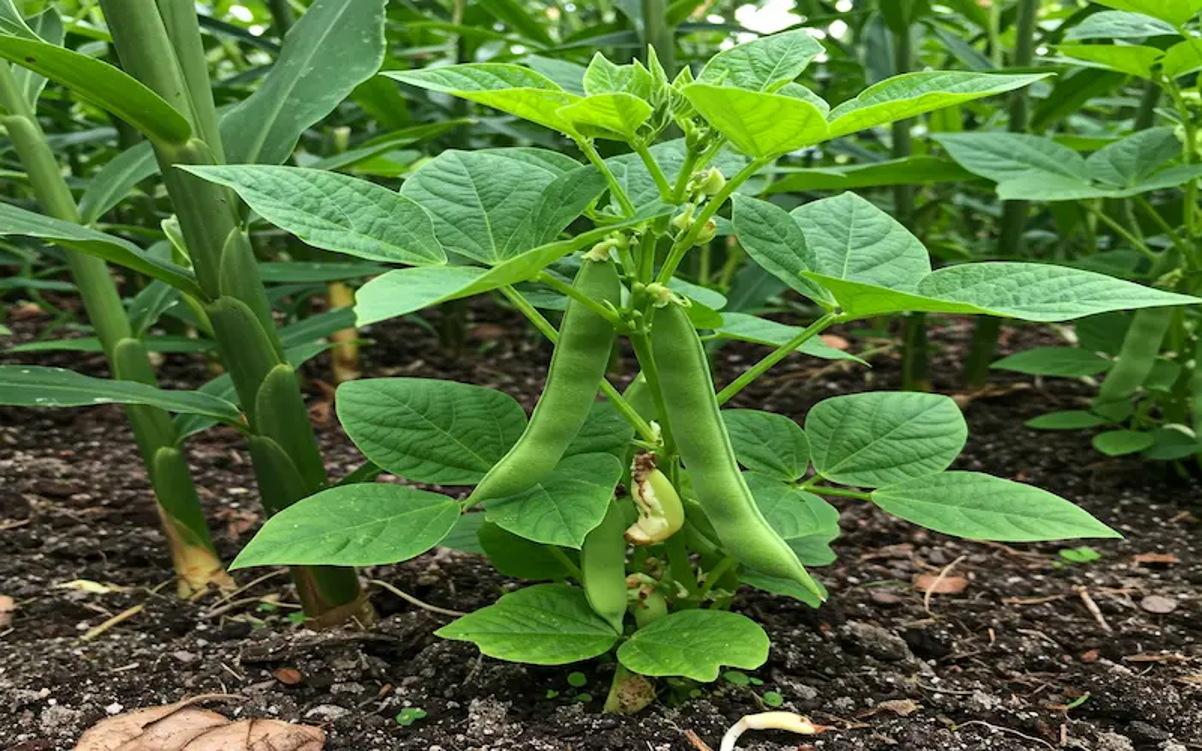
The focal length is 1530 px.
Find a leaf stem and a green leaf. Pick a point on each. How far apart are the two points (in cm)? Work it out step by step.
Leaf stem: at (776, 356), depth: about 57.8 cm
Green leaf: at (335, 211), depth: about 53.2 cm
Offset across the image: about 16.6 cm
Depth offset = 57.8 - 53.2 = 4.6 cm
Distance = sqrt(offset across the image^2 + depth offset^2) = sqrt(16.6^2 + 4.6^2) = 17.2 cm
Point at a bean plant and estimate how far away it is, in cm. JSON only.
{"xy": [666, 436], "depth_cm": 60.8}
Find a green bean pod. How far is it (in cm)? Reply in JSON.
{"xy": [714, 452], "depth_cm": 56.1}
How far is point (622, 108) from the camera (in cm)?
50.3
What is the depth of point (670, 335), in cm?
54.8
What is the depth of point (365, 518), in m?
0.583
